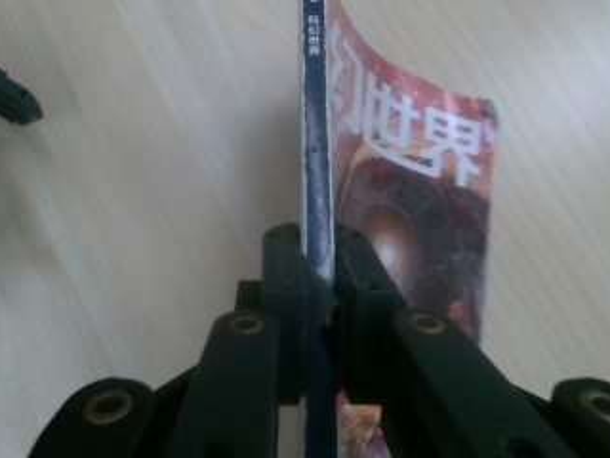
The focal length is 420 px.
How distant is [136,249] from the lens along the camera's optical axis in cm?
19.7

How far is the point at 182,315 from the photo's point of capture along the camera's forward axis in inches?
7.69

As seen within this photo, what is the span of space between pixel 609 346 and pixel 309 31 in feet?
0.84

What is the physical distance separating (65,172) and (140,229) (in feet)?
0.16

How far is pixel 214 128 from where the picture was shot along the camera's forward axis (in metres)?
0.22

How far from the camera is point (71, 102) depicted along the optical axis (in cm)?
20.5

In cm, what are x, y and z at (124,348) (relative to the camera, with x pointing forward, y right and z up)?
(18.7, -8.4, -5.6)

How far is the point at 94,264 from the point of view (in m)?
0.19

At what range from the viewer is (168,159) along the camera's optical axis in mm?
211

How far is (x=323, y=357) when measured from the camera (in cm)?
8.3

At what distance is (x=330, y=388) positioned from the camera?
8.2 cm

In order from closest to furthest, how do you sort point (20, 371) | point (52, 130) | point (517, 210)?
point (20, 371), point (52, 130), point (517, 210)

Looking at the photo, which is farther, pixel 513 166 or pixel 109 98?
pixel 513 166

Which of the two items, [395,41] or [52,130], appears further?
[395,41]

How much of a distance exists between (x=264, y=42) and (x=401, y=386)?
21.3 centimetres

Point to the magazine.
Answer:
(416, 191)

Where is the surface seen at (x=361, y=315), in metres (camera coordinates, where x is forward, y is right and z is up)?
(0.078, 0.010, -0.016)

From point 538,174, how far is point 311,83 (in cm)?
21.1
